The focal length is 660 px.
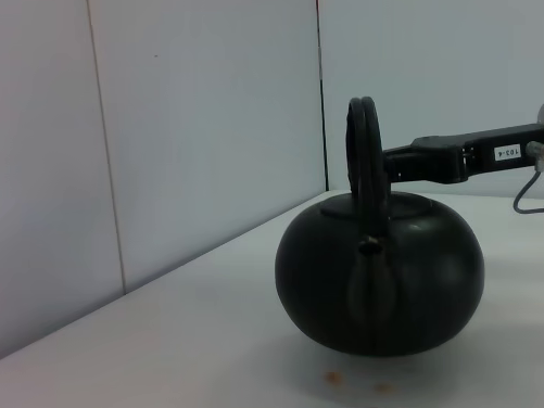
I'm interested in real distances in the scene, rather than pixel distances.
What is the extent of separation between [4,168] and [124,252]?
0.15 meters

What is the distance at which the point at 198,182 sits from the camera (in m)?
0.70

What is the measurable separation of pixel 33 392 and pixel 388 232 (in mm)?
263

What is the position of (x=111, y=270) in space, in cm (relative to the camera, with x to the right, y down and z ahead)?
(-14.6, 6.1, 61.0)

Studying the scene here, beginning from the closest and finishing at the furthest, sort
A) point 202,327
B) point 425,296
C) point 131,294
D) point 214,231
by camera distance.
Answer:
point 425,296 → point 202,327 → point 131,294 → point 214,231

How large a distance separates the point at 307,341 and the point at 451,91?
0.48 metres

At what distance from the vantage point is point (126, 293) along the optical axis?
62.9 centimetres

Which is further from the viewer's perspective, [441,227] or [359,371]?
[359,371]

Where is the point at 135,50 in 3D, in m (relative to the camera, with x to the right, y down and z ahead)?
(-0.125, -0.141, 0.610)

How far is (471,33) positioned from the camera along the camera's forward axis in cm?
80.8

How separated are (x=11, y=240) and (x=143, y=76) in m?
0.20

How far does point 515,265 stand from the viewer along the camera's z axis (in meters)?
0.60

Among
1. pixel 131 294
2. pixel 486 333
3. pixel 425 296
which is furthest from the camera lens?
pixel 131 294

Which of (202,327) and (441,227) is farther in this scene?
(202,327)

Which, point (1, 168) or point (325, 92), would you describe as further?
point (325, 92)

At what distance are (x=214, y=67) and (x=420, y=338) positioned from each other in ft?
1.40

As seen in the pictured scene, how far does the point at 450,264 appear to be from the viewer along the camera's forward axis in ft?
1.23

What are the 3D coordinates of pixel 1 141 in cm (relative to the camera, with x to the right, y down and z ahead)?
(-20.1, -4.7, 50.3)

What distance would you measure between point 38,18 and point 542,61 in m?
0.57

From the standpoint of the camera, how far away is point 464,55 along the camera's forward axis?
0.82 m

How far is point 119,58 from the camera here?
0.59m

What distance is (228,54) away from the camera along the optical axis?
2.397 ft

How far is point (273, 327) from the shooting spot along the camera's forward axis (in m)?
0.52
